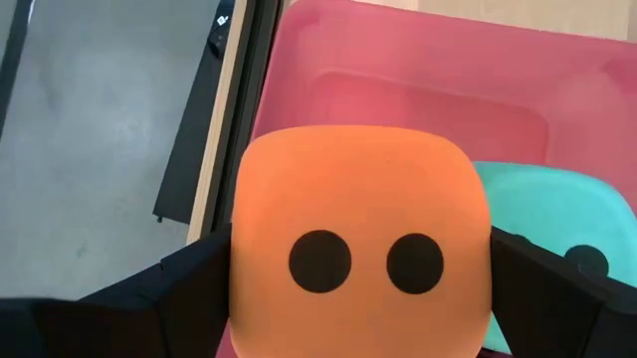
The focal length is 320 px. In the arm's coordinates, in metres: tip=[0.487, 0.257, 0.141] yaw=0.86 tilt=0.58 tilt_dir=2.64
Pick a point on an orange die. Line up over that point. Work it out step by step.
Orange die: at (359, 248)
Where the gripper would land: (351, 238)
Error right in the image ≈ 0.003 m
Error up in the image ≈ -0.004 m
Image right, in the arm's axes = (cos(yaw), sin(yaw)) = (cos(0.86), sin(0.86)) = (0.652, 0.758)
Image up, in the arm's axes = (-sin(yaw), cos(yaw)) = (-0.758, 0.652)
Move = error right × image right + error up × image up = 0.003 × (0.652, 0.758) + (-0.004) × (-0.758, 0.652) = (0.005, 0.000) m
New position = tip + move = (0.487, 0.257) + (0.005, 0.000) = (0.492, 0.257) m
Length of the move = √(0.005² + 0.000²) = 0.005 m
Lined up already (within 0.02 m)? 0.005 < 0.02, so yes
